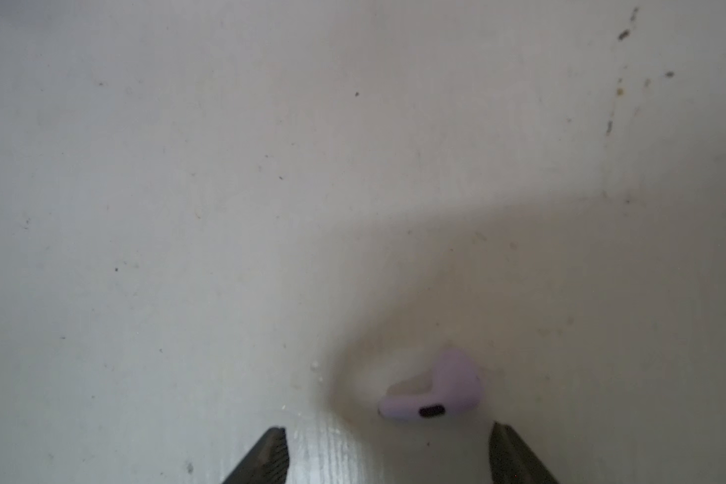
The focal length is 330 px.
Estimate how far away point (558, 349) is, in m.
0.096
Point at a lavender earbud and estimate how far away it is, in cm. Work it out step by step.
Position in the image: (454, 395)
Opposite edges: (406, 419), (476, 365)
Apparent span = sqrt((476 - 406)^2 + (419 - 365)^2) = 88 px
Real span: about 2.7 cm
Depth = focal length * real span / apparent span = 330 * 2.7 / 88 = 10.1 cm
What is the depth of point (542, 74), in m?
0.100
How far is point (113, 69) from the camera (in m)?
0.143
